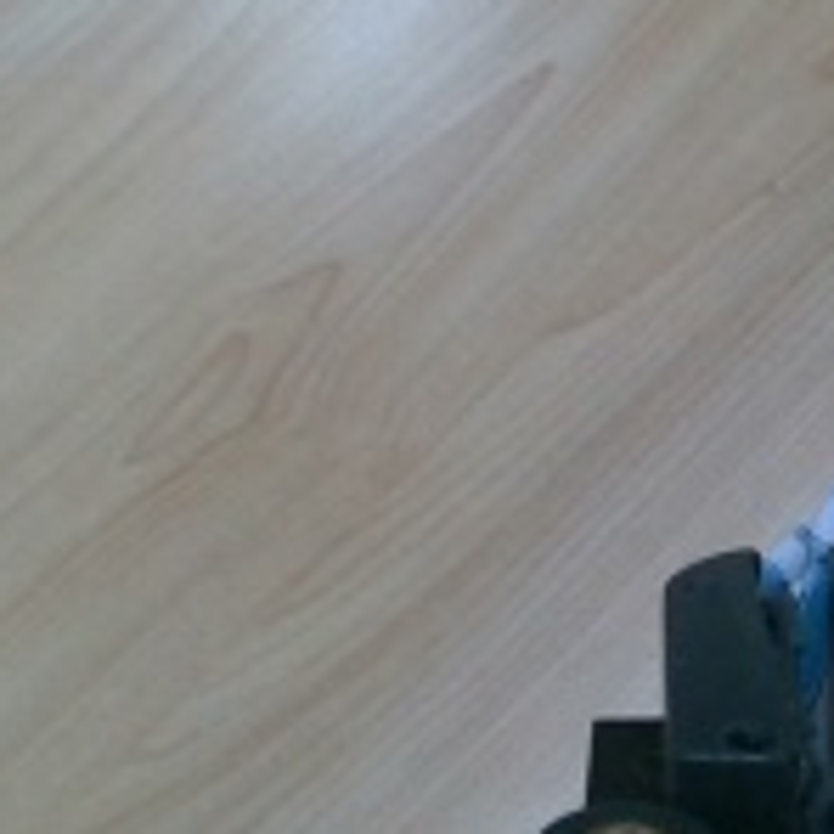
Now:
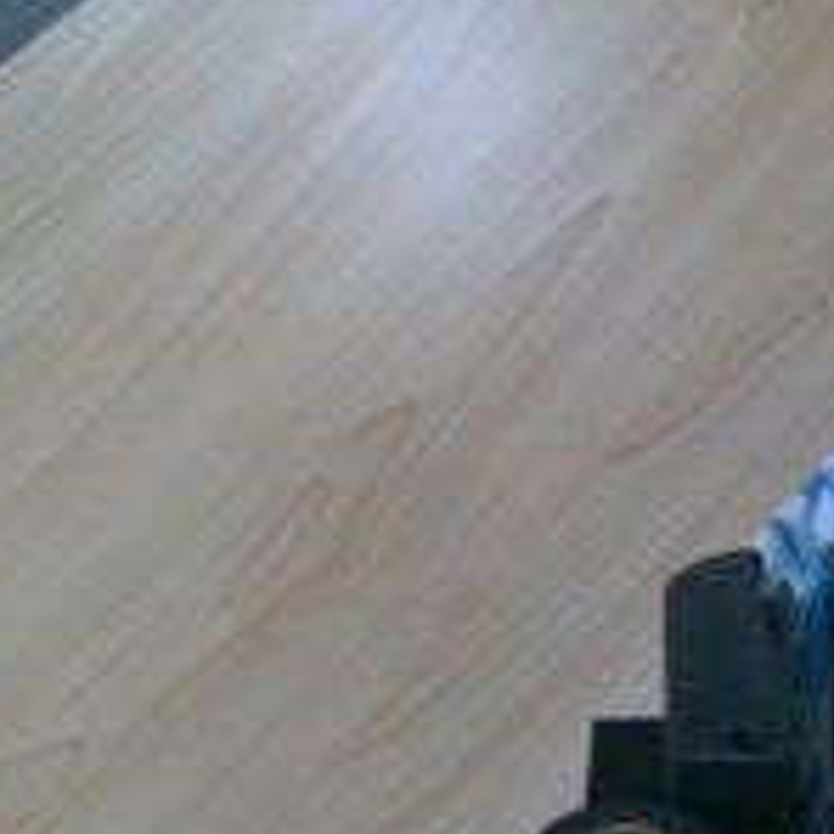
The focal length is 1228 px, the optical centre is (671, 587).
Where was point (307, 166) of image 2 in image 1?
[232, 5]
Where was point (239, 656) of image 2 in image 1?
[148, 513]
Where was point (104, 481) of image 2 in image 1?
[2, 324]
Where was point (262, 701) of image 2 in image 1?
[172, 560]
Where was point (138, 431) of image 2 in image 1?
[41, 272]
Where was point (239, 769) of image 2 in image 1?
[146, 628]
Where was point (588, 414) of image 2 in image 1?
[526, 284]
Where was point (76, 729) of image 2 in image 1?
out of view
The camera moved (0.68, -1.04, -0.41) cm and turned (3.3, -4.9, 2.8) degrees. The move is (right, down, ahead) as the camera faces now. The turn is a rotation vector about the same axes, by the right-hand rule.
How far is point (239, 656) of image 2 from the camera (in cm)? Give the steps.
Match in image 1: (148, 513)
Lens distortion: small
Without the rotation = (148, 513) rotated by (-3.3, 4.9, -2.8) degrees = (267, 607)
Disparity in y = 607 - 656 = -49 px
Pixels from centre = 607 - 587 = 20 px
Depth = (focal length * move down - pixels from centre * move ahead) / disparity = (1228 * (-1.04) - 20 * (-0.41)) / (-49) = (-1277.12 - (-8.2)) / (-49) = -1268.92 / (-49) = 25.9 cm
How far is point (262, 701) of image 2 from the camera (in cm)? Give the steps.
Match in image 1: (172, 560)
Lens distortion: small
Without the rotation = (172, 560) rotated by (-3.3, 4.9, -2.8) degrees = (291, 652)
Disparity in y = 652 - 701 = -49 px
Pixels from centre = 652 - 587 = 65 px
Depth = (focal length * move down - pixels from centre * move ahead) / disparity = (1228 * (-1.04) - 65 * (-0.41)) / (-49) = (-1277.12 - (-26.65)) / (-49) = -1250.47 / (-49) = 25.5 cm
